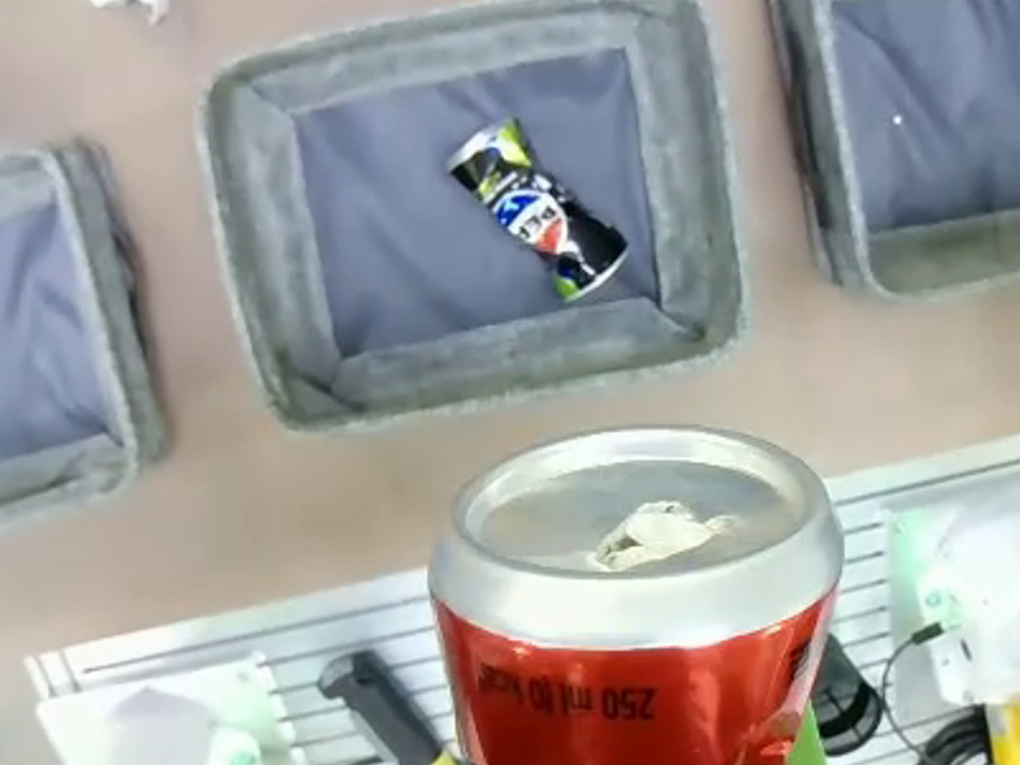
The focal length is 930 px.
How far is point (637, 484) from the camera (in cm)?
11.6
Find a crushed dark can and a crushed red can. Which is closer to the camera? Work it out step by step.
Crushed dark can: at (530, 204), depth ≈ 50.7 cm
Crushed red can: at (637, 580), depth ≈ 9.3 cm
Comparison: 9.3 < 50.7
Answer: crushed red can
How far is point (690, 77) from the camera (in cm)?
50.9
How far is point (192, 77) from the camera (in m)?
0.485
